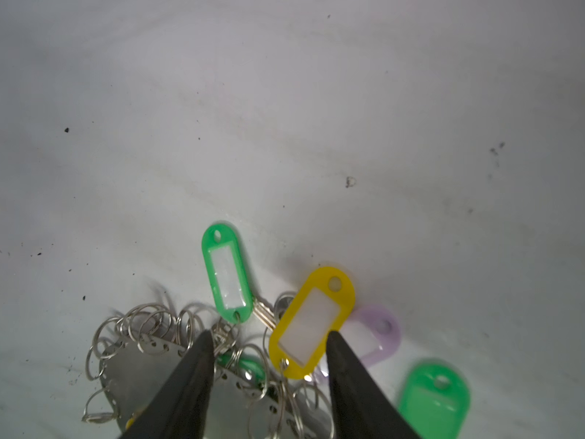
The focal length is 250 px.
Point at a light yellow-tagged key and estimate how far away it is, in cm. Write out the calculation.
Position in the image: (317, 313)
Edges: (284, 363), (343, 272)
Size in pixels = √((343 − 284)² + (363 − 272)²) = 108 px
Real size ≈ 4.7 cm
Depth = focal length × real size / size in pixels = 250 × 4.7 / 108 = 10.9 cm
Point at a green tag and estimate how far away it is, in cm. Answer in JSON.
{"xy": [222, 258], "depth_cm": 12.9}
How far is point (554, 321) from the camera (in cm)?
8.5
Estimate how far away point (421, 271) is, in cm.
9.8
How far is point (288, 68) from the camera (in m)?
0.11
